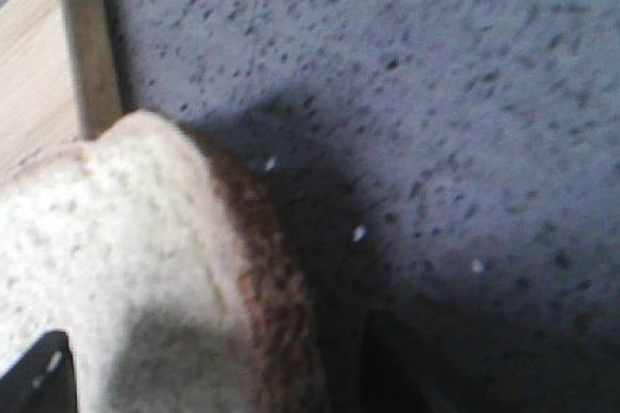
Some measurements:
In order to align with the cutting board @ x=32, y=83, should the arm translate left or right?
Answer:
left
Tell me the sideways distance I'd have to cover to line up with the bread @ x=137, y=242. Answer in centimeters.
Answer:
left: 1.7
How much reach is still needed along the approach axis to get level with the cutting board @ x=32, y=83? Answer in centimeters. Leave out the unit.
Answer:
10.4
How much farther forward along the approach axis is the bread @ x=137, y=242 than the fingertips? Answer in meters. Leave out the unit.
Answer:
0.024
